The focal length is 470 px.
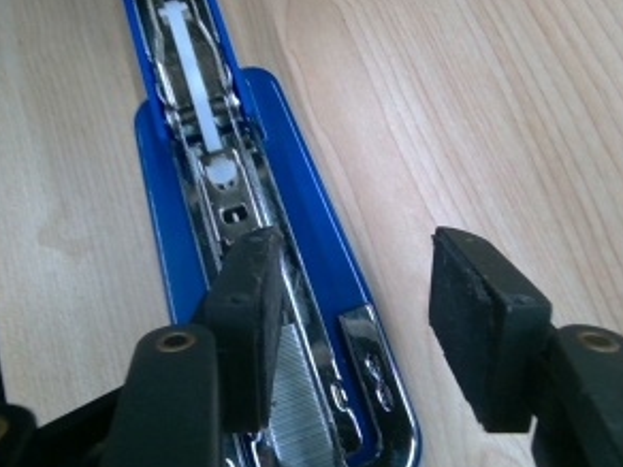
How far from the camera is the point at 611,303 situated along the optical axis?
0.14 metres

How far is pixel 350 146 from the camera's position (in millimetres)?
154

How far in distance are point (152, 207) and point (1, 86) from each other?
0.08 meters

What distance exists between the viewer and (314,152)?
15.4cm

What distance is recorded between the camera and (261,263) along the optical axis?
0.08 meters

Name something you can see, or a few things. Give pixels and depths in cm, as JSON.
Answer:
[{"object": "staple strip", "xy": [301, 412], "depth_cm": 10.7}]

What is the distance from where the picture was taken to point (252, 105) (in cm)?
12.8

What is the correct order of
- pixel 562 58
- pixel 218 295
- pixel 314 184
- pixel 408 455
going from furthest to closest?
pixel 562 58
pixel 314 184
pixel 408 455
pixel 218 295

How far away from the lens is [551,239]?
0.470 ft

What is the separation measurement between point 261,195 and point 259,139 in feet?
0.06

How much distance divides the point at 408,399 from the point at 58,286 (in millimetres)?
110

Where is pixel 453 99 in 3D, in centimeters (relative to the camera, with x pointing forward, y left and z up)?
(15.8, -4.9, 4.6)

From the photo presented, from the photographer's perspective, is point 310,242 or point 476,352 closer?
point 476,352

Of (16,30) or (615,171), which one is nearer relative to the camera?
(615,171)

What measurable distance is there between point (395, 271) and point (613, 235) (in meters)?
0.07

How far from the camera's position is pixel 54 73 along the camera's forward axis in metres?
0.17

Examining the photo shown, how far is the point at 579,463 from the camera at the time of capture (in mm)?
58

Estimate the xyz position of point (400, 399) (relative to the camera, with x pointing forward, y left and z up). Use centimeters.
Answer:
(12.0, -2.3, -4.3)
